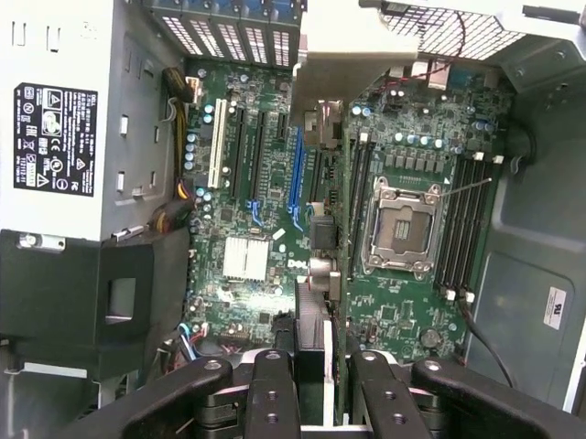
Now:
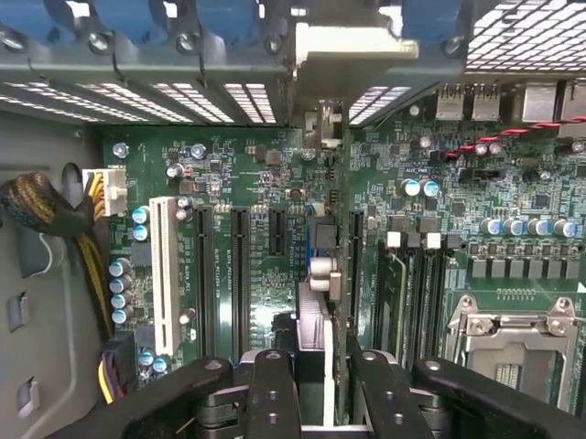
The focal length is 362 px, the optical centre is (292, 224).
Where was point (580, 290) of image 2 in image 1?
[445, 181]
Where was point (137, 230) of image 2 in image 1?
[205, 117]
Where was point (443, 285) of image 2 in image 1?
[369, 168]
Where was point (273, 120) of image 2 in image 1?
[287, 63]
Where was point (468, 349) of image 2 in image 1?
[380, 207]
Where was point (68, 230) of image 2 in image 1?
[186, 97]
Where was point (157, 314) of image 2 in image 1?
[211, 164]
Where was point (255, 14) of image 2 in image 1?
[291, 6]
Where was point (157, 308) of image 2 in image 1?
[212, 160]
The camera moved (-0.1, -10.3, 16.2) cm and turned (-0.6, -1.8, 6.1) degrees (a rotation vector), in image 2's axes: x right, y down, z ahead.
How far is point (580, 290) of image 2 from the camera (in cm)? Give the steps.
Same point in image 1: (445, 181)
Lens distortion: small
Without the rotation = (445, 181) rotated by (0.6, 1.8, -6.1) degrees = (453, 160)
Disparity in y = 160 - 290 = -130 px
Pixels from centre = 160 - 224 = -64 px
Depth = (focal length × move down - pixels from centre × move ahead) / disparity = (362 × (-10.3) - (-64) × 16.2) / (-130) = (-3728.6 - (-1036.8)) / (-130) = -2691.8 / (-130) = 20.7 cm
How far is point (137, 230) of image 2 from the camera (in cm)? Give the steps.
Same point in image 1: (205, 117)
Lens distortion: small
Without the rotation = (205, 117) rotated by (0.6, 1.8, -6.1) degrees = (206, 123)
Disparity in y = 123 - 230 = -107 px
Pixels from centre = 123 - 224 = -101 px
Depth = (focal length × move down - pixels from centre × move ahead) / disparity = (362 × (-10.3) - (-101) × 16.2) / (-107) = (-3728.6 - (-1636.2)) / (-107) = -2092.4 / (-107) = 19.6 cm
